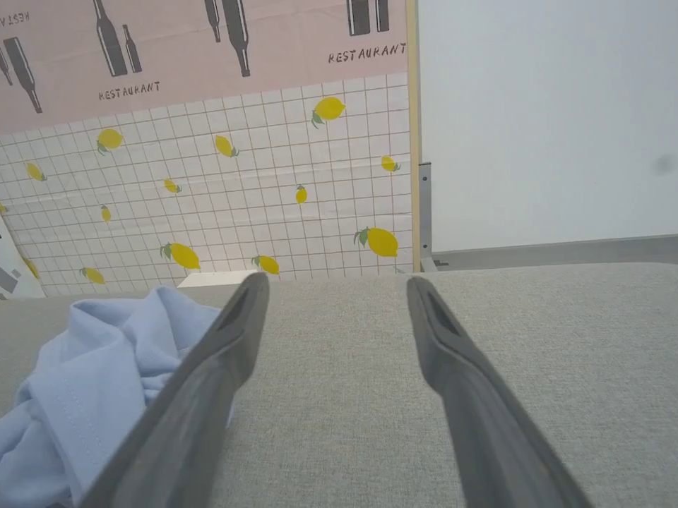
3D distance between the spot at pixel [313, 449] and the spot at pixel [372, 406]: 5.2 centimeters
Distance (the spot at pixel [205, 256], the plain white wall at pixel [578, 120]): 105.0 centimeters
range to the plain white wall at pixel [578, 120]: 90.1 centimeters
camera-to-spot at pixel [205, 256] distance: 95.8 centimeters
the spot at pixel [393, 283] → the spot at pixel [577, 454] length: 23.2 centimeters
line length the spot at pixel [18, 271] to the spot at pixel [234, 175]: 82.1 centimeters
